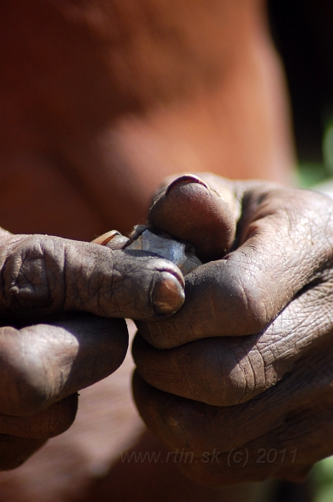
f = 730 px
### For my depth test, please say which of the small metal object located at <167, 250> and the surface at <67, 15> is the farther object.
The surface at <67, 15> is more distant.

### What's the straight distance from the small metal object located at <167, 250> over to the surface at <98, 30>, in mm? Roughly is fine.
122mm

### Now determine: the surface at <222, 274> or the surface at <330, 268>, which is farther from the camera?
The surface at <330, 268>.

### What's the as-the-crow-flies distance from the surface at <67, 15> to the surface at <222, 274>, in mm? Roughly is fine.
Straight line: 142mm.

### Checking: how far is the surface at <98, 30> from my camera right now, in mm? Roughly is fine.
It's about 307mm away.

